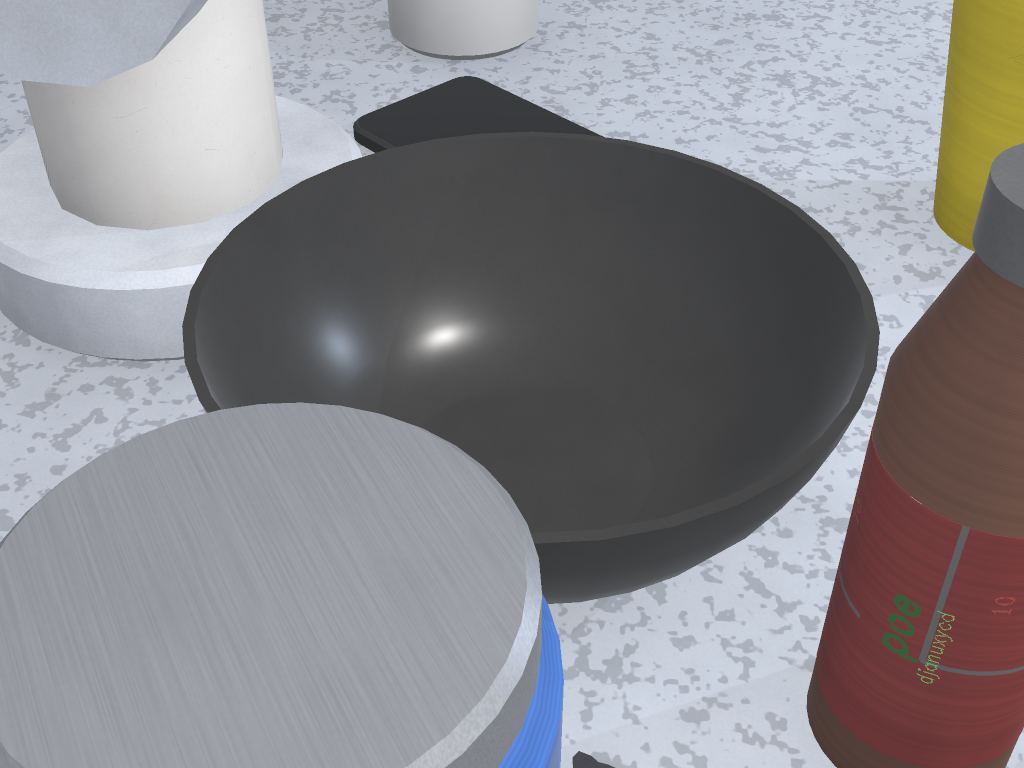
closer to camera (the bowl at pixel (557, 334) vs the spot at (217, 489)) ... The spot at (217, 489).
the spot at (209, 248) distance from lens ... 0.386 meters.
depth to the spot at (380, 161) ... 0.371 meters.
depth of the spot at (776, 114) ... 0.530 meters.
camera range to the spot at (791, 79) ... 0.557 meters.
the bowl at pixel (557, 334) ↔ the spot at (380, 161) distance ... 0.077 meters.
the spot at (309, 591) observed depth ... 0.160 meters.
